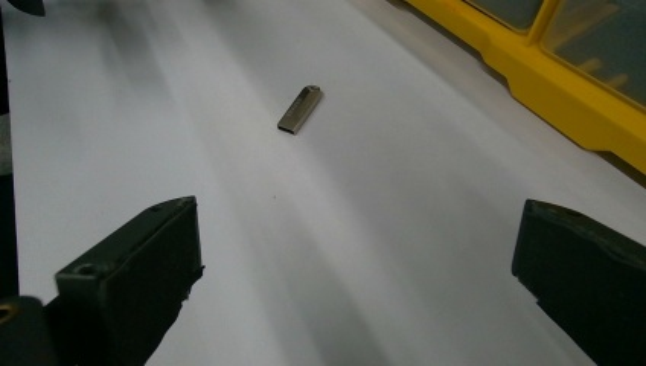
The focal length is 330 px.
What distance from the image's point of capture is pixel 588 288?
0.07 metres

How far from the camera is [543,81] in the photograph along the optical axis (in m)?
0.17

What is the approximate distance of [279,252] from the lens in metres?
0.16

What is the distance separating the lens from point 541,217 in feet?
0.26

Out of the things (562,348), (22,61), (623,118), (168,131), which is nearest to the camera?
(562,348)

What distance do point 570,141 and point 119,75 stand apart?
0.30 metres

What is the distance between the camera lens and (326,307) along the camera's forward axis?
0.15m

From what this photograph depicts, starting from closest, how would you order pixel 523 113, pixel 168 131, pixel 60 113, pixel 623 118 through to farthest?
pixel 623 118, pixel 523 113, pixel 168 131, pixel 60 113

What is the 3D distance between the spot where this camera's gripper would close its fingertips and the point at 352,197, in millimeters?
62

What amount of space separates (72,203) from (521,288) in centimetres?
23.9

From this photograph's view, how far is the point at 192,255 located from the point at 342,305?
0.08 meters

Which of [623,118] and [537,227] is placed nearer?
[537,227]

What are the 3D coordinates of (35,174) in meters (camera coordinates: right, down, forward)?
(-0.179, -0.006, 0.206)

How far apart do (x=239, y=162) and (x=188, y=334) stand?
9.4cm

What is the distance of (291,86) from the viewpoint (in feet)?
0.73

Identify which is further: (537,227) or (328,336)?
(328,336)

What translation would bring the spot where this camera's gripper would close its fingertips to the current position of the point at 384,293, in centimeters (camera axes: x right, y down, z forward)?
(1.9, 4.1, 3.5)

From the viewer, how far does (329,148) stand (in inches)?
7.58

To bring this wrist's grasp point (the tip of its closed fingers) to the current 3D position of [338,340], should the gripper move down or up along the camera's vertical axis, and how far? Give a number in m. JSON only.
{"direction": "down", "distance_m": 0.058}

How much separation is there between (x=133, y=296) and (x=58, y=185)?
186mm

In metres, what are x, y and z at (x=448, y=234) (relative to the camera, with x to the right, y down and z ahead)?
(0.061, 0.024, 0.158)

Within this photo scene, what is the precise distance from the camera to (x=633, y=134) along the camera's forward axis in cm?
15.0

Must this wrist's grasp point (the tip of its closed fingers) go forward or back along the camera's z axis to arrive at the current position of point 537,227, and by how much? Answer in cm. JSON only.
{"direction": "back", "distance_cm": 3.1}

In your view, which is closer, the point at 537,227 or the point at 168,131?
the point at 537,227

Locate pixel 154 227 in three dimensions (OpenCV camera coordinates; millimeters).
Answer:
(-36, 9, 71)

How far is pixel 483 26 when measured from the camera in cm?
19.8

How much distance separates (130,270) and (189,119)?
0.17m
